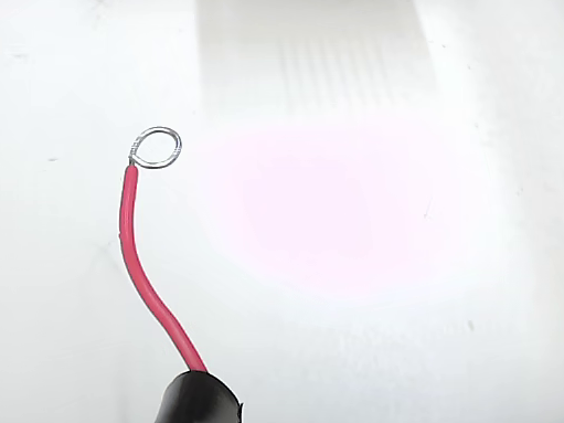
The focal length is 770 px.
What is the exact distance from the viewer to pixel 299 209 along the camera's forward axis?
34.3 cm

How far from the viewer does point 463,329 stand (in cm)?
32.2

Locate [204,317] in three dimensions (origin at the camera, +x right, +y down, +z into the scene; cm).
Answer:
(-3.2, 4.4, 31.5)

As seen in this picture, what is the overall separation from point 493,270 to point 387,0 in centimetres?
16.7

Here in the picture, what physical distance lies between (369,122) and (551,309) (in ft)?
0.415

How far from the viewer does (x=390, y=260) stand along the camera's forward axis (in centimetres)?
33.5

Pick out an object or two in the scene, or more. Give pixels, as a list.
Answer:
- ring terminal (157, 147)

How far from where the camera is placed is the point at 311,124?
1.195 feet

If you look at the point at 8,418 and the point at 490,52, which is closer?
the point at 8,418

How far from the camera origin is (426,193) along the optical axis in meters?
0.352

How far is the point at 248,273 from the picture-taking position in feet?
1.070

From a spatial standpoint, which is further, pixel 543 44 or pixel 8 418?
pixel 543 44

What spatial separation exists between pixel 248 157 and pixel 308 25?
0.089 metres

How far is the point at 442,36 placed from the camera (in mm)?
399

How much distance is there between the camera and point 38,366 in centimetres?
29.8

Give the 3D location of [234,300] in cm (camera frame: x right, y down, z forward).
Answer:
(-2.0, 3.8, 32.0)

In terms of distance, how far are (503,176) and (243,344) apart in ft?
0.500
